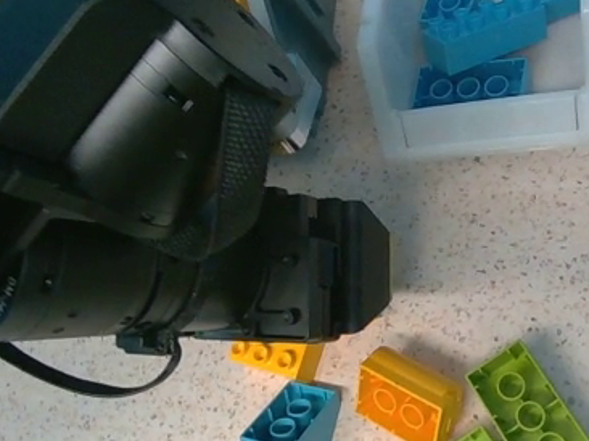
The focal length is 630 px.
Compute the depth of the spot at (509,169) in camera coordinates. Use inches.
13.5 inches

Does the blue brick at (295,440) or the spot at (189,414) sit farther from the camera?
the spot at (189,414)

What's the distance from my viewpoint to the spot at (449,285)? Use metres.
0.333 metres

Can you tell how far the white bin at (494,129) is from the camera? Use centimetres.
31.6 centimetres

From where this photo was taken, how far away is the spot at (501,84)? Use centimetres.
34.2 centimetres

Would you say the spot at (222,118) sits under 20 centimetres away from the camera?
yes

